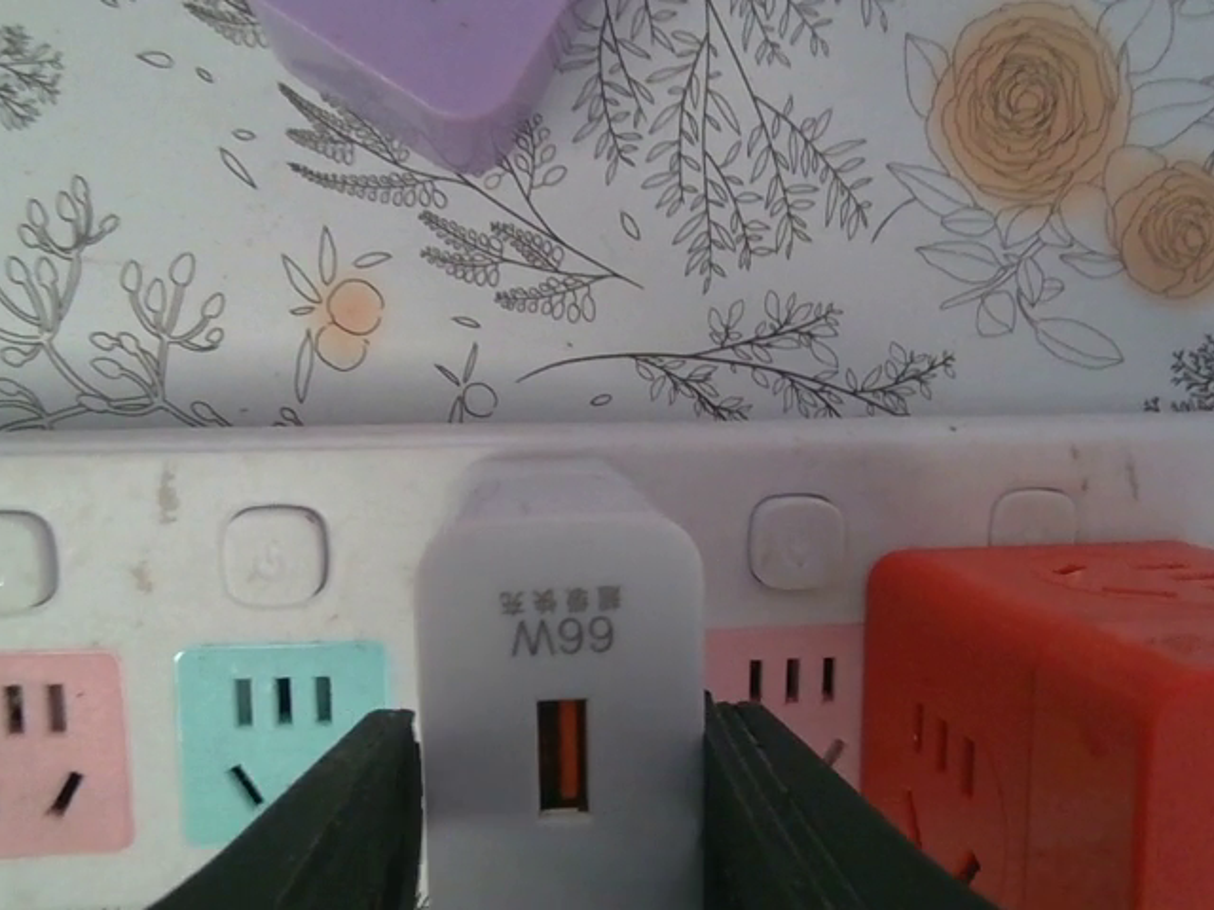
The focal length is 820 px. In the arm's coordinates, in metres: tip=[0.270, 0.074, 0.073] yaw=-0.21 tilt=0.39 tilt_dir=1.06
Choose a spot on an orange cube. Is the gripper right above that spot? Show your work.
Orange cube: pixel (1110, 683)
Spot straight below the gripper: (570, 751)
Gap right in the image ~ 0.054 m
Gap up in the image ~ 0.011 m
Image right, in the arm's axes = (cos(yaw), sin(yaw)) = (cos(-0.21), sin(-0.21)) = (0.978, -0.208)
Image up, in the arm's axes = (-sin(yaw), cos(yaw)) = (0.208, 0.978)
Move = gap right * image right + gap up * image up = 0.054 * (0.978, -0.208) + 0.011 * (0.208, 0.978) = (0.055, 0.000) m
Target = tip + move = (0.270, 0.074) + (0.055, 0.000) = (0.325, 0.074) m
Length of the move = sqrt(0.055**2 + 0.000**2) = 0.055 m
Lined up (within 0.02 m)? 0.055 >= 0.02, so no
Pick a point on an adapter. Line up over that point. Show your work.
Adapter: pixel (558, 577)
Spot straight below the gripper: (570, 751)
Gap right in the image ~ -0.002 m
Gap up in the image ~ 0.024 m
Image right, in the arm's axes = (cos(yaw), sin(yaw)) = (cos(-0.21), sin(-0.21)) = (0.978, -0.208)
Image up, in the arm's axes = (-sin(yaw), cos(yaw)) = (0.208, 0.978)
Move = gap right * image right + gap up * image up = -0.002 * (0.978, -0.208) + 0.024 * (0.208, 0.978) = (0.003, 0.024) m
Target = tip + move = (0.270, 0.074) + (0.003, 0.024) = (0.273, 0.098) m
Length of the move = sqrt(0.003**2 + 0.024**2) = 0.024 m
Lined up to begin with (within 0.02 m)? 0.024 >= 0.02, so no
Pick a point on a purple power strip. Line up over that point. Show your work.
Purple power strip: pixel (435, 67)
Spot straight below the gripper: (570, 751)
Gap right in the image ~ -0.015 m
Gap up in the image ~ 0.092 m
Image right, in the arm's axes = (cos(yaw), sin(yaw)) = (cos(-0.21), sin(-0.21)) = (0.978, -0.208)
Image up, in the arm's axes = (-sin(yaw), cos(yaw)) = (0.208, 0.978)
Move = gap right * image right + gap up * image up = -0.015 * (0.978, -0.208) + 0.092 * (0.208, 0.978) = (0.004, 0.093) m
Target = tip + move = (0.270, 0.074) + (0.004, 0.093) = (0.274, 0.167) m
Length of the move = sqrt(0.004**2 + 0.093**2) = 0.093 m
Lined up to begin with (within 0.02 m)? 0.093 >= 0.02, so no
